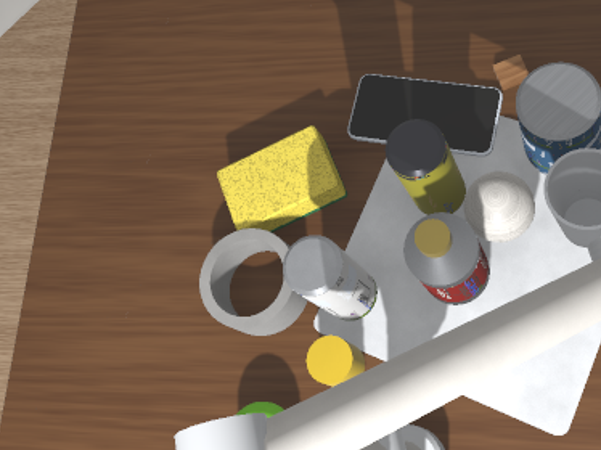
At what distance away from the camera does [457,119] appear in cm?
85.2

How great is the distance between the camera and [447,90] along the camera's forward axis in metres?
0.864

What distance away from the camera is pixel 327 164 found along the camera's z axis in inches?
33.43

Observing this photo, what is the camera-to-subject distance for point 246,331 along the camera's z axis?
0.846 metres

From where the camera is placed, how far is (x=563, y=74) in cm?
72.3

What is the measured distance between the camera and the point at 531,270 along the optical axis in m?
0.797

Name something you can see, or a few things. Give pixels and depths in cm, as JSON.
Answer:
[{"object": "phone", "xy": [433, 102], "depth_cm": 86.5}, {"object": "ball", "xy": [498, 206], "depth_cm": 75.6}, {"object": "can", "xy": [426, 166], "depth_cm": 71.5}, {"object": "cup", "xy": [587, 193], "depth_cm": 78.3}]

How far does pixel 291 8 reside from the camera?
3.150ft
